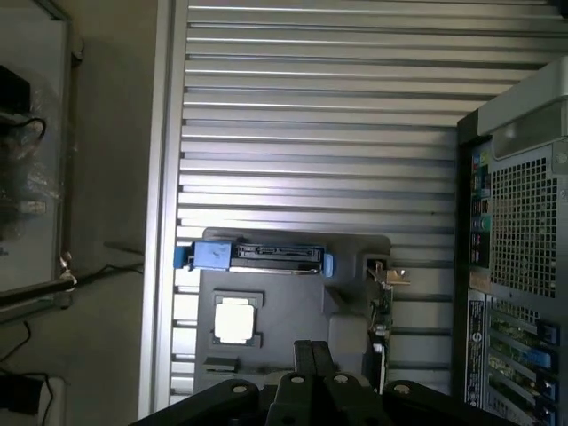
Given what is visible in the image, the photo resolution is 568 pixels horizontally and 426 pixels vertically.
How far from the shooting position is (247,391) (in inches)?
3.82

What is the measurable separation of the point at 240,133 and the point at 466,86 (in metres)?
0.277

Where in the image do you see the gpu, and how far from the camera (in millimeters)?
(383, 311), 340 millimeters

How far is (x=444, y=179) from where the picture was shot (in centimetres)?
41.1

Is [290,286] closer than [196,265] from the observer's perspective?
No

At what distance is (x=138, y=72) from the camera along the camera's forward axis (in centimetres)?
127.8

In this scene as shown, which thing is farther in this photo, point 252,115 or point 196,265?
point 252,115

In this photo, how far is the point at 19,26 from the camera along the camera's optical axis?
1.167m

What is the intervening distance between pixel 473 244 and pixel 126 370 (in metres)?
1.269

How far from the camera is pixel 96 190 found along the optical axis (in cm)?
126.7

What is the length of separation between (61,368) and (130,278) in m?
0.420

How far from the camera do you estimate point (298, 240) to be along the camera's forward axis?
1.342 ft

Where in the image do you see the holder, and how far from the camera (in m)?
[293, 294], 0.400 m

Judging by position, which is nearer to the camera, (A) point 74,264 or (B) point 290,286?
(B) point 290,286

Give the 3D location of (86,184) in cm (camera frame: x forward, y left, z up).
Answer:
(127.0, 72.2, 12.0)

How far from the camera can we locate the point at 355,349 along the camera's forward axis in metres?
0.259

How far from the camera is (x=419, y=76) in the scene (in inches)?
16.40

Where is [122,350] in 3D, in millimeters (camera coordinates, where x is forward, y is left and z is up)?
(1244, 577, -478)

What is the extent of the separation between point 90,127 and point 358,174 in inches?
47.78
